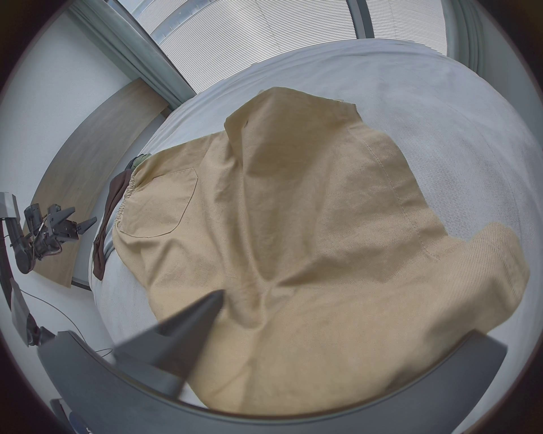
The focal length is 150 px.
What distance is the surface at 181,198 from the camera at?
Roughly 0.180 m.

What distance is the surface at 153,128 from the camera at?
The depth is 0.845 m.

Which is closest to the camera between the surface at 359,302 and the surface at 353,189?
Looks like the surface at 359,302.

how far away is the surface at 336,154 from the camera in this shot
I'd say 0.120 m.

